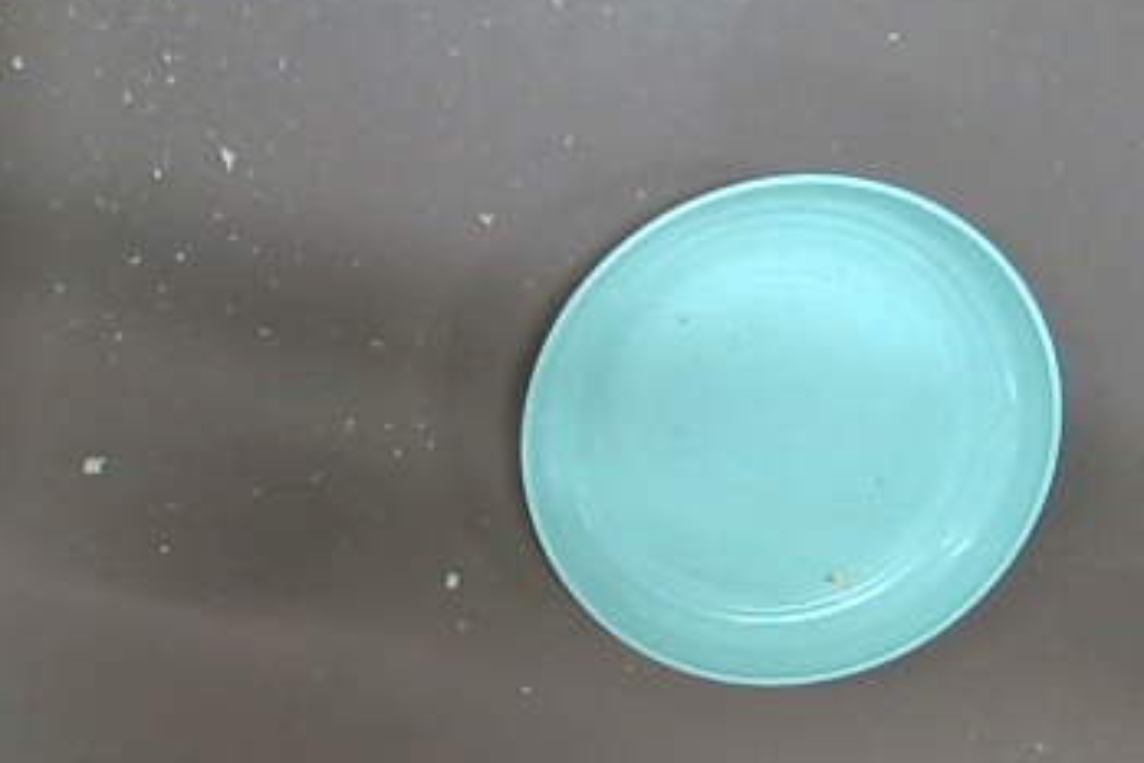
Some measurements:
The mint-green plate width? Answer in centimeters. 19.8 centimetres
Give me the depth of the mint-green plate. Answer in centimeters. 48.8 centimetres
